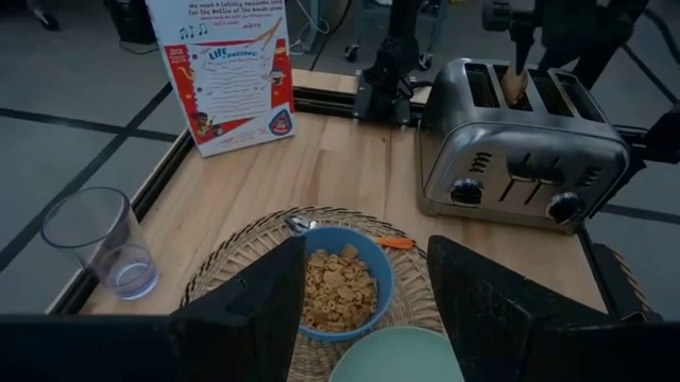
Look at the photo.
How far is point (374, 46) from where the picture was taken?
300.6 cm
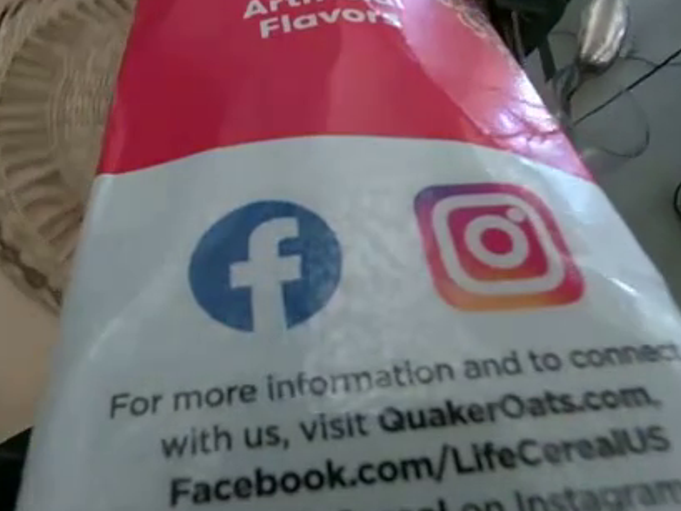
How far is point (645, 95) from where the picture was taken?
237.4 cm
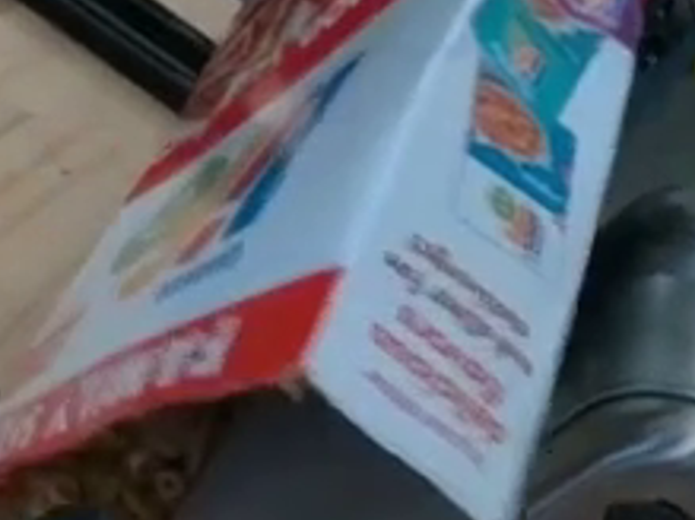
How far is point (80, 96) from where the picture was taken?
66.4 cm
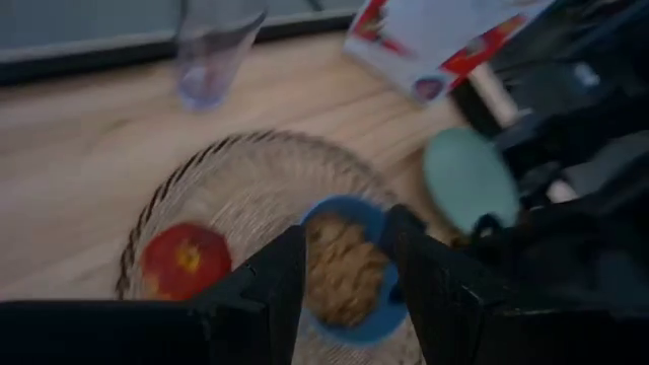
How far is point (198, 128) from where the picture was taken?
38.8 cm
